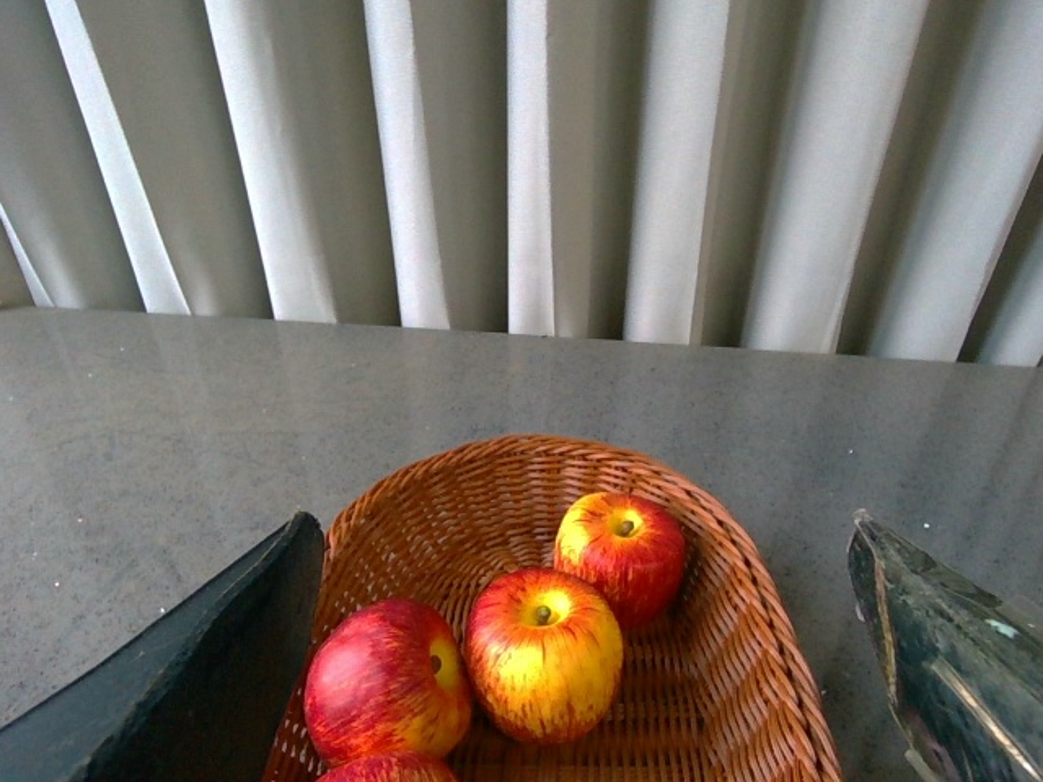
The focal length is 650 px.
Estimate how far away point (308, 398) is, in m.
0.609
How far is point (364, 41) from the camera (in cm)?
60.3
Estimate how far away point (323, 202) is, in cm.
65.5
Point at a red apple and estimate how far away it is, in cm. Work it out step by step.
Pixel: (621, 541)
Endpoints: (574, 505), (674, 595)
Size in the image = sqrt((674 - 574)^2 + (595 - 505)^2) = 135 px
True size: about 7.0 cm
Depth = focal length * true size / size in the image = 650 * 7.0 / 135 = 33.7 cm
